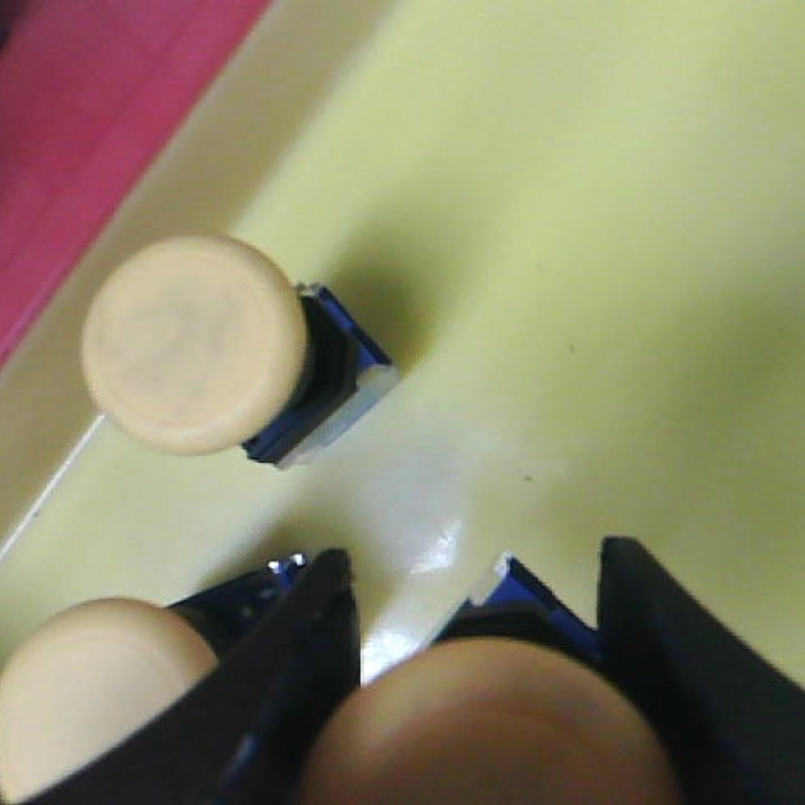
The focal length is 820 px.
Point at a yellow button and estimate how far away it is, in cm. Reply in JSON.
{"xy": [197, 326], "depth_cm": 14.3}
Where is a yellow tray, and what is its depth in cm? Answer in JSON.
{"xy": [669, 252], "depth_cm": 21.1}
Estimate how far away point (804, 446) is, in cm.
20.0
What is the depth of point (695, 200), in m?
0.212
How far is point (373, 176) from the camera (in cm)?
22.2
